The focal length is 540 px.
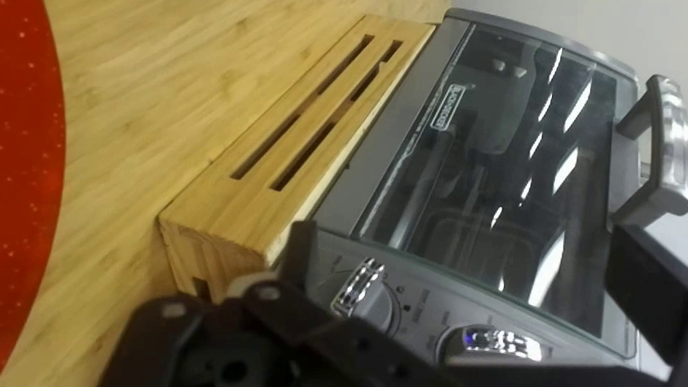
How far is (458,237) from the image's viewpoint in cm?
29.2

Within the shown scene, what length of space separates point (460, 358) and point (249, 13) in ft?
0.71

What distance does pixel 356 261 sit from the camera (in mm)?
265

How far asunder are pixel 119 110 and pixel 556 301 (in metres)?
0.22

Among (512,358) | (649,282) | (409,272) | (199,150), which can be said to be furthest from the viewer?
(199,150)

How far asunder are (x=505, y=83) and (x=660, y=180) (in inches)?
5.96

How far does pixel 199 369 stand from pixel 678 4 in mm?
907

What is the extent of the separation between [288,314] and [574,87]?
1.234 ft

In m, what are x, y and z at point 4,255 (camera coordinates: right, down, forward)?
(-0.110, 0.020, 0.179)

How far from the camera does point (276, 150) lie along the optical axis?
326mm

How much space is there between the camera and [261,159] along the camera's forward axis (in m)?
0.32

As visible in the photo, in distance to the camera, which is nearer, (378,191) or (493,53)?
(378,191)

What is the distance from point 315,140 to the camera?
0.35 metres

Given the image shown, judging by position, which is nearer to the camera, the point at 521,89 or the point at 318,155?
the point at 318,155

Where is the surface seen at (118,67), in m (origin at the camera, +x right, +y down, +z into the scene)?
(-0.094, -0.053, 0.227)

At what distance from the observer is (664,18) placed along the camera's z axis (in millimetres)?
791

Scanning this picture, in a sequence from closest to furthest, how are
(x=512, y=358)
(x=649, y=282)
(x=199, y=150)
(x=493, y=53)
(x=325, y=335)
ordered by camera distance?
1. (x=325, y=335)
2. (x=649, y=282)
3. (x=512, y=358)
4. (x=199, y=150)
5. (x=493, y=53)

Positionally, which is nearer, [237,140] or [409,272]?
[409,272]

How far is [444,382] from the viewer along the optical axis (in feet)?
0.27

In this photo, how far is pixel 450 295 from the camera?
0.25m

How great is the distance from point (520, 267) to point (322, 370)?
0.696 ft

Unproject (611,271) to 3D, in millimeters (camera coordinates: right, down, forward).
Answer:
(80, 23, 158)

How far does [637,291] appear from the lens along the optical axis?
0.14 metres
